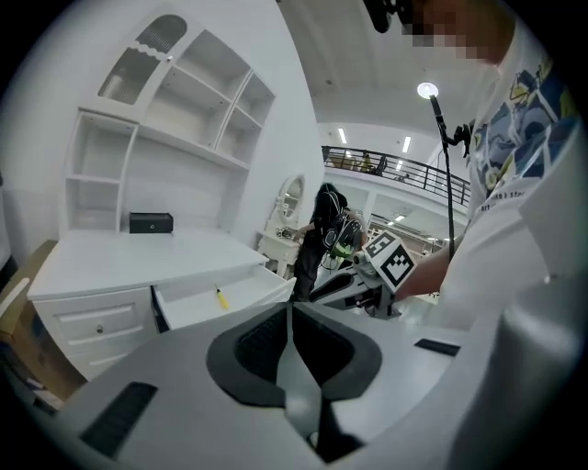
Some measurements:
Q: How far is the spot at pixel 392,297 from the screwdriver seen at 221,298?
A: 571 millimetres
Q: What's the spatial distance between the spot at pixel 254,196 and the spot at pixel 237,307?
A: 1024 millimetres
Q: How far is the screwdriver seen at 221,298 from where the picture was taken?
A: 501 millimetres
Q: Verify: the spot at pixel 304,286 has smaller depth from the camera than the spot at pixel 254,196. Write 1 for yes and 0 for no.
A: 0
Q: camera to the spot at pixel 358,122 distance pls
A: 3705 millimetres
Q: How far is the spot at pixel 187,219 from where the picture was taken?
A: 819 millimetres
Q: Depth estimate for the spot at pixel 237,307, please.
A: 490 millimetres
Q: What's the depth of the spot at pixel 288,151 in this frame?
A: 1432 millimetres
